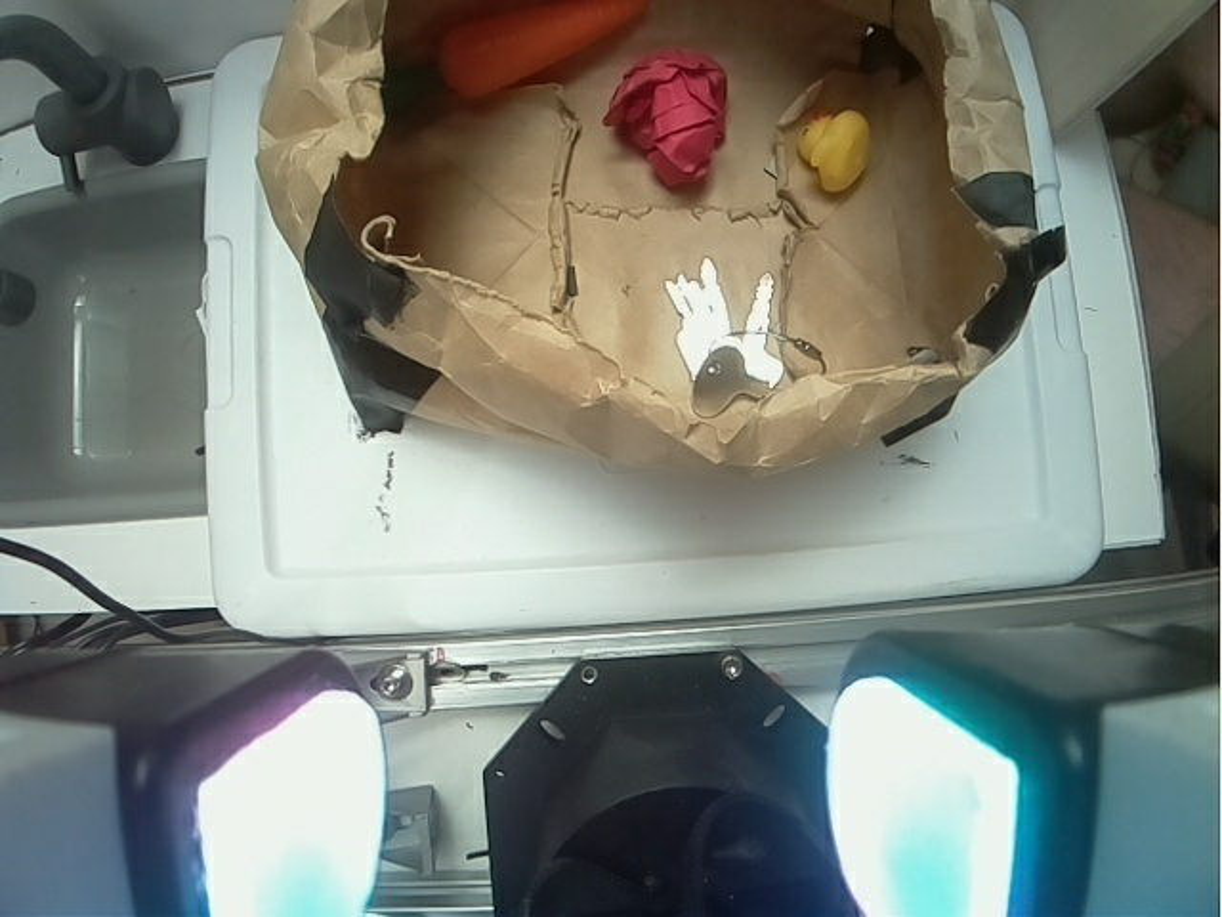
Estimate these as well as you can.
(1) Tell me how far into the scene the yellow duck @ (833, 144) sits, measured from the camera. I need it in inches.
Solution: Roughly 10.5 inches.
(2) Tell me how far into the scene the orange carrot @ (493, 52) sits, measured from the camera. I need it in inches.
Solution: Roughly 10.8 inches.
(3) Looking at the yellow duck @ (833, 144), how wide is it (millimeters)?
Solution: Looks like 29 millimeters.
